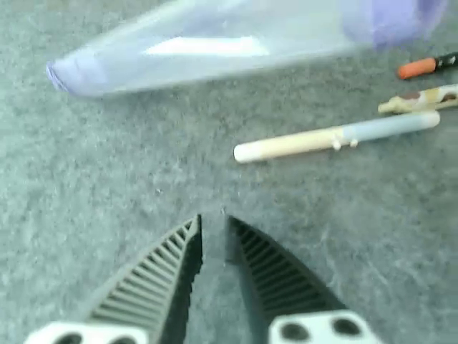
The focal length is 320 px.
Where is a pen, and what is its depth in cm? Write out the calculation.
Pixel: (441, 97)
Opposite edges: (417, 92), (420, 110)
Span in pixels = sqrt((420 - 417)^2 + (110 - 92)^2) = 18 px
Actual span: about 1.2 cm
Distance = focal length * actual span / span in pixels = 320 * 1.2 / 18 = 21.3 cm
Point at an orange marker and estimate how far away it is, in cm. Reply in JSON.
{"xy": [426, 66], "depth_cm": 21.6}
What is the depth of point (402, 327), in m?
0.16
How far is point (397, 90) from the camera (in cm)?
21.7
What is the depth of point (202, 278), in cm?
16.0
